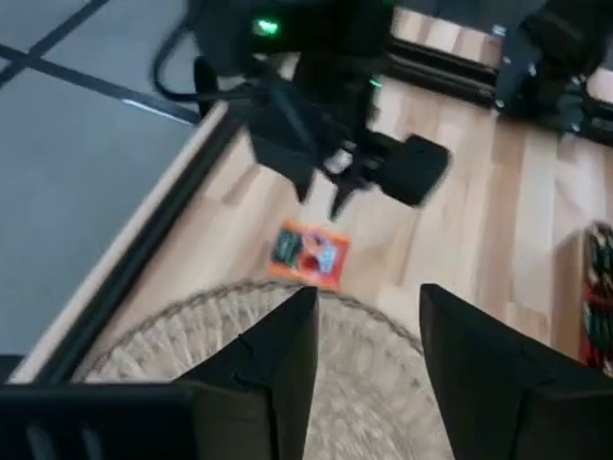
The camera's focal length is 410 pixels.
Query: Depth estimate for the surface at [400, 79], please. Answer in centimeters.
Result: Approximately 60.8cm.
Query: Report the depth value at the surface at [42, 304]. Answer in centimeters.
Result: About 127.1cm.
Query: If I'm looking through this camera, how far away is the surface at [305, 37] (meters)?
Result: Its depth is about 0.241m.
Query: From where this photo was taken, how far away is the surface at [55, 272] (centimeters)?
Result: Approximately 132.4cm.
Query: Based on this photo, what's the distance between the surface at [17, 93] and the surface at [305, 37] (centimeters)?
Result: It's about 194.5cm.
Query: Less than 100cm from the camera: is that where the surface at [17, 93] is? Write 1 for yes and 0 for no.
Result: 0
